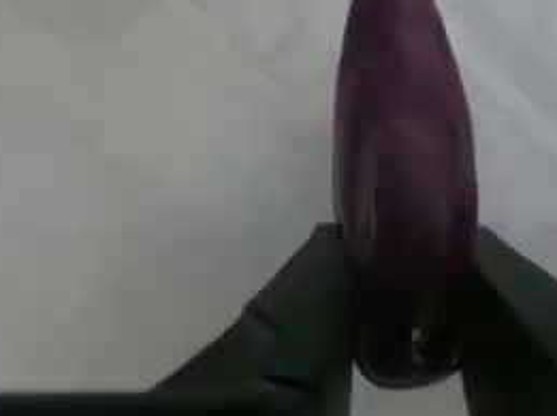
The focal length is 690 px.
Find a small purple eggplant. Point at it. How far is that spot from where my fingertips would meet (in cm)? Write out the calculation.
Where the fingertips would meet: pixel (411, 250), depth ≈ 10.9 cm
Small purple eggplant: pixel (402, 118), depth ≈ 8.7 cm
Forward = object depth − fingertip depth = 8.7 − 10.9 = -2.2 cm
Right of the fingertips ≈ -0.3 cm
Down from the fingertips ≈ -2.0 cm
Straight-line distance = √(forward² + right² + down²) = √((-2.2)² + (-0.3)² + (-2.0)²) = 3.0 cm
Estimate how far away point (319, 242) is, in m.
0.10
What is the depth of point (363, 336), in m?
0.09
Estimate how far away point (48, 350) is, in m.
0.13
